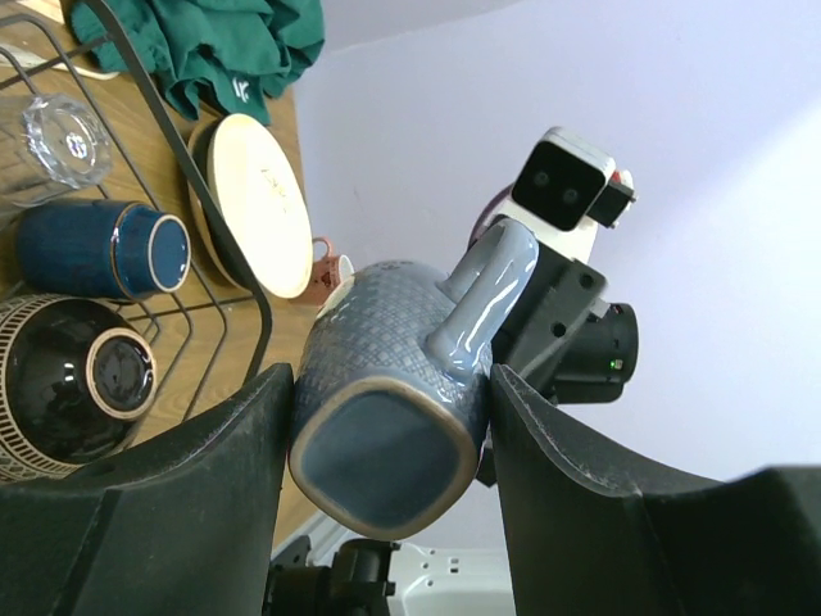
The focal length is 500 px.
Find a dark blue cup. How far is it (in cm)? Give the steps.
Position in the image: (103, 247)
Edge pixels: (99, 297), (107, 201)
Apparent size = √((107 - 99)² + (297 - 201)²) = 96 px
True size ≈ 5.9 cm
Depth = focal length × true size / apparent size = 500 × 5.9 / 96 = 30.7 cm
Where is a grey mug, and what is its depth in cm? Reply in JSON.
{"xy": [385, 372], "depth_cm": 11.9}
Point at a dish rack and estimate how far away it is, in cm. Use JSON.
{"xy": [245, 276], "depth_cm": 39.5}
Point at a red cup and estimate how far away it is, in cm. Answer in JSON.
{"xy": [327, 263], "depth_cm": 69.1}
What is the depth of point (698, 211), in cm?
76.1
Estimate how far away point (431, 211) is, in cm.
84.8
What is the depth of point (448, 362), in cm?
12.6
